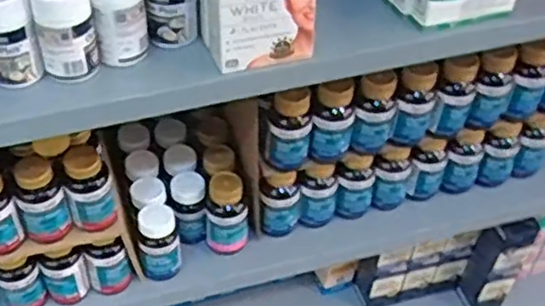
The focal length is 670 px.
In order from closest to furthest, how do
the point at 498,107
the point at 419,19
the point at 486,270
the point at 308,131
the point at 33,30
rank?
the point at 33,30
the point at 419,19
the point at 308,131
the point at 498,107
the point at 486,270

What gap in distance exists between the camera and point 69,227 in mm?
753

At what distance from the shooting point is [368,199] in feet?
3.103

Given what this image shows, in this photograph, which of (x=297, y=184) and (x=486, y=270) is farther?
(x=486, y=270)

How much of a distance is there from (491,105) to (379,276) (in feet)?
1.246

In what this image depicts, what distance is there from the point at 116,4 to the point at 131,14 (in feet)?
0.060

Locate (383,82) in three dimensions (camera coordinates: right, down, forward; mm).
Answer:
(128, -81, 808)

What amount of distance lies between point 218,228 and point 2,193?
27.9 centimetres

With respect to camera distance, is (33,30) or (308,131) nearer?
(33,30)

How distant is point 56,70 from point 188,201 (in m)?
0.291

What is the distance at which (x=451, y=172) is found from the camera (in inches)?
38.26

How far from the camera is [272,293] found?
1.200m

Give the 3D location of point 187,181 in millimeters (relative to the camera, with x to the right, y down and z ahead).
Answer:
(-111, 37, 869)

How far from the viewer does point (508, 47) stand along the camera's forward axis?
2.698 feet

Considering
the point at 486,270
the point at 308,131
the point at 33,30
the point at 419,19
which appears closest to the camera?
the point at 33,30

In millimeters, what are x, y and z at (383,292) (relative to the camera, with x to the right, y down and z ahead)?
(191, 242, 1181)

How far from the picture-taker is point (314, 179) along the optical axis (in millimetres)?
891

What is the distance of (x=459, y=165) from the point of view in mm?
965

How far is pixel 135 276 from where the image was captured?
851mm

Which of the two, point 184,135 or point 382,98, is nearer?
point 382,98

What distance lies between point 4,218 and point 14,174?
0.054 m

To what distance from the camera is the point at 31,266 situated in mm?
776
